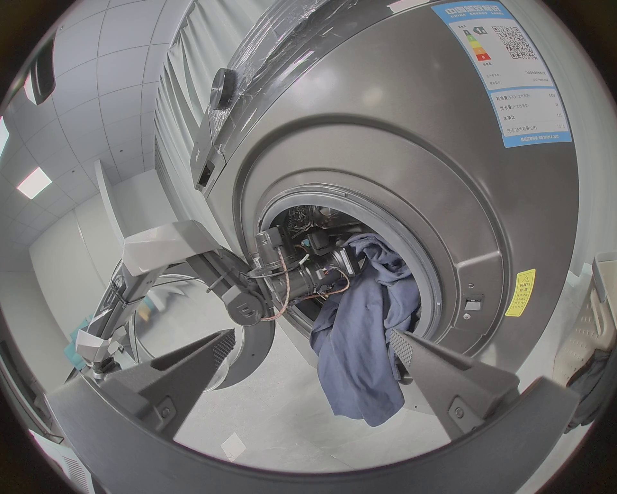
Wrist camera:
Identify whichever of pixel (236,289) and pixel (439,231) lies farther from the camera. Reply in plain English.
Farther: pixel (236,289)
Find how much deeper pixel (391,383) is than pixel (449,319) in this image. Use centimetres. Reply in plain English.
6.9 centimetres farther.
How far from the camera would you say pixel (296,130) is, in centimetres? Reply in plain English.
Pixel (296,130) sits about 15.0 centimetres away.
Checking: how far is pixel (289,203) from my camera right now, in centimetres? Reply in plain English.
Somewhere near 20.9 centimetres.
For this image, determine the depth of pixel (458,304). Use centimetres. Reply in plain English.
Its depth is about 13.1 centimetres.
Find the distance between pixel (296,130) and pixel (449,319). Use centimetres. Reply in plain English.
Straight line: 26.5 centimetres.
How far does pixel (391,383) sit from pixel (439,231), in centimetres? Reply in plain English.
~26.4 centimetres
